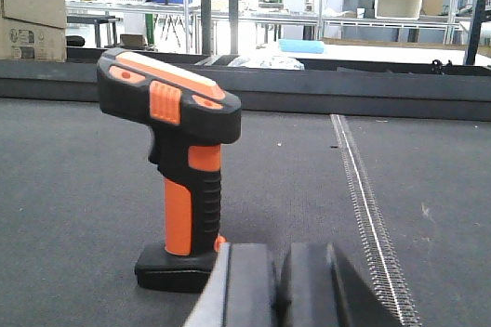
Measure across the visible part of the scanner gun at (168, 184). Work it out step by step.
Actual size ≈ 17.8 cm
Endpoints: (168, 64), (168, 290)
Size in the image = 290 - 64 = 226 px
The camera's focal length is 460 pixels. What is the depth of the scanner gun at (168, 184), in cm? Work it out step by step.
Depth = focal length × actual size / size in the image = 460 × 17.8 / 226 = 36.2 cm
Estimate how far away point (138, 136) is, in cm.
75.0
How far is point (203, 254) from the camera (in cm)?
37.0
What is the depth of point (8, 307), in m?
0.35
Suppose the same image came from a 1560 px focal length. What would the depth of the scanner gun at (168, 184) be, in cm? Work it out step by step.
Depth = focal length × actual size / size in the image = 1560 × 17.8 / 226 = 122.9 cm
